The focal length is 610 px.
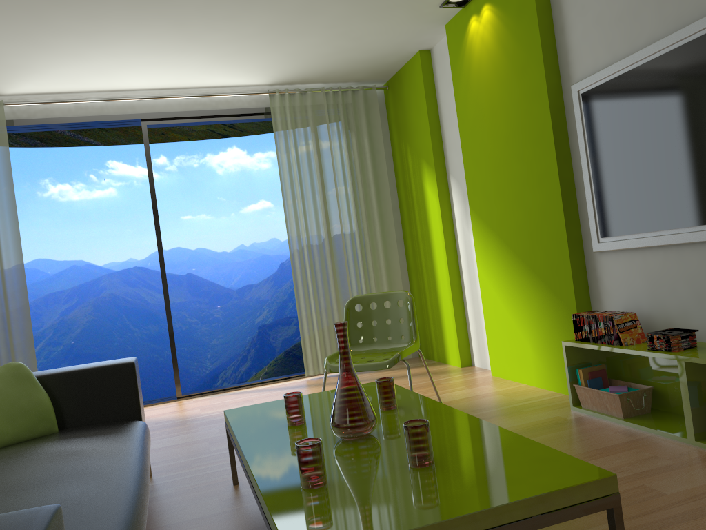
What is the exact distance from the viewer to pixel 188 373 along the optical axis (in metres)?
11.2

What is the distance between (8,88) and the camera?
4.68 meters

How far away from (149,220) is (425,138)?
24.3ft

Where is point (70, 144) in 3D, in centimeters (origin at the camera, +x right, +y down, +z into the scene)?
(-494, -210, 1069)

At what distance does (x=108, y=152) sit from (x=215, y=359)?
13.8ft

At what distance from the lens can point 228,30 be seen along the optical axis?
4150 millimetres

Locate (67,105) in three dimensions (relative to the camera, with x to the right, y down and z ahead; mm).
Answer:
(-2376, -1327, 5083)

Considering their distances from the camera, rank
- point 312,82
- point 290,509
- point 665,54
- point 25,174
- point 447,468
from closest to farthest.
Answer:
point 290,509 < point 447,468 < point 665,54 < point 312,82 < point 25,174

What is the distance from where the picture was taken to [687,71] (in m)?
2.67

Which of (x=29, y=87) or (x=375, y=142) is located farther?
(x=375, y=142)

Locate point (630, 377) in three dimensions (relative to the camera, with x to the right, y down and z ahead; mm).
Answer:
(1470, 594, 3240)

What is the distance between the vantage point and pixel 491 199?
13.9 ft

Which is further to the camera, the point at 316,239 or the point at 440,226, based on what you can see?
the point at 316,239

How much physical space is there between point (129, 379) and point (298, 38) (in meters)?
2.75

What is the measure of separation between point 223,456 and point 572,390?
194cm

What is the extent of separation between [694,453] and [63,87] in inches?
191

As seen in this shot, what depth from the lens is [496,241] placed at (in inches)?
167

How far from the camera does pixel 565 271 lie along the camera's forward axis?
11.6 ft

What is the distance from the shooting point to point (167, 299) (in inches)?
208

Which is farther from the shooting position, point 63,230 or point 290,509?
point 63,230

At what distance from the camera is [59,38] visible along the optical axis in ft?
12.9

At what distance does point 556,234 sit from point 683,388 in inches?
48.8

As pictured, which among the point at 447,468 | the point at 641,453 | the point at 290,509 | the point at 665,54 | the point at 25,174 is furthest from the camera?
the point at 25,174
